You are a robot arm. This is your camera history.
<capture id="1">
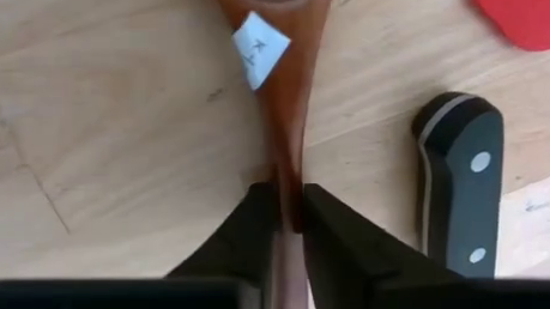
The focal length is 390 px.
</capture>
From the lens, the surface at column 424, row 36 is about 85 mm away.
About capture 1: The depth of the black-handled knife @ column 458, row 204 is 102 mm.
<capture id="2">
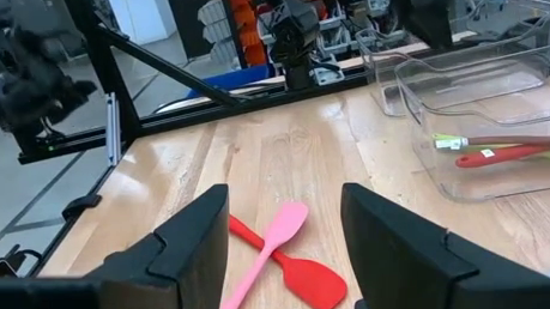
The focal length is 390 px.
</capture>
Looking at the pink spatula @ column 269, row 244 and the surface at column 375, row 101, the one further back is the surface at column 375, row 101.
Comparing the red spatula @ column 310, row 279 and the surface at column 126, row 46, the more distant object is the surface at column 126, row 46.
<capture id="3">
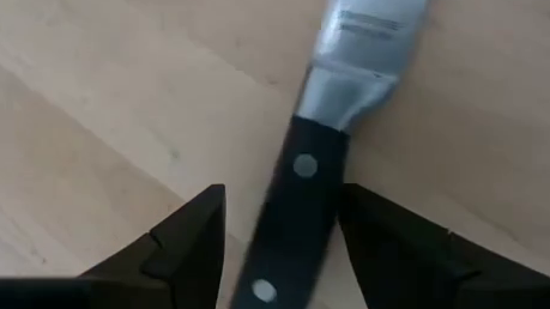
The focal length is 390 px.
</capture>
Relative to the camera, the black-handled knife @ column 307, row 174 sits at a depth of 93 mm.
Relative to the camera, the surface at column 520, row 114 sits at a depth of 86 mm.
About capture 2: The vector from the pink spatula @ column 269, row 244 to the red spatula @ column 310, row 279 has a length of 59 mm.
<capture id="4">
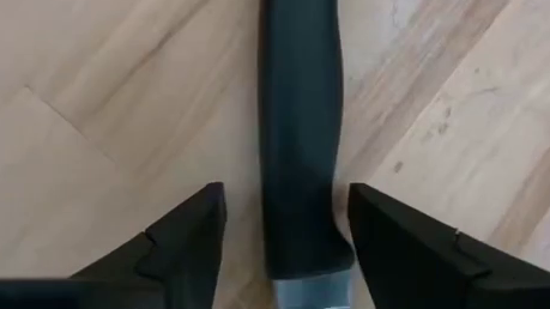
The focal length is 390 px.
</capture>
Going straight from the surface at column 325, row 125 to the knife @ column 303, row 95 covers 9 mm.
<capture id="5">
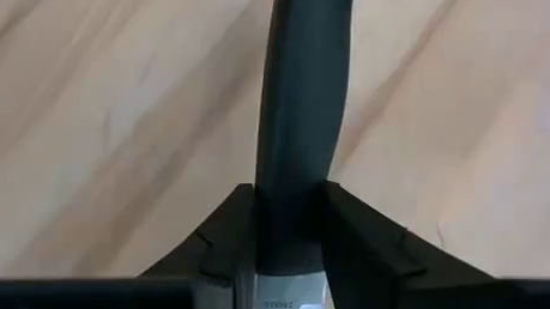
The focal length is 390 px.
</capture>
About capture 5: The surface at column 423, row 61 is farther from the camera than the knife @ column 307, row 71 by 63 mm.
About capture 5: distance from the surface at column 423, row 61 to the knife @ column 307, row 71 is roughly 84 mm
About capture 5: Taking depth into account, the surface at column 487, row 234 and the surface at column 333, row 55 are 117 mm apart.
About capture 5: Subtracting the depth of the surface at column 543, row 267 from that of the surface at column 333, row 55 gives -79 mm.
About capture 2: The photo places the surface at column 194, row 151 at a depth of 671 mm.
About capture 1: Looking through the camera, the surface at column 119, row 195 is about 76 mm away.
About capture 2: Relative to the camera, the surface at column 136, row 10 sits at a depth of 5136 mm.
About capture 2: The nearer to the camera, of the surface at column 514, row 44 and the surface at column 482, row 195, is the surface at column 482, row 195.
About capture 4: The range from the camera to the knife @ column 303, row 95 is 93 mm.
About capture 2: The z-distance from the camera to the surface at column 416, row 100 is 408 mm.
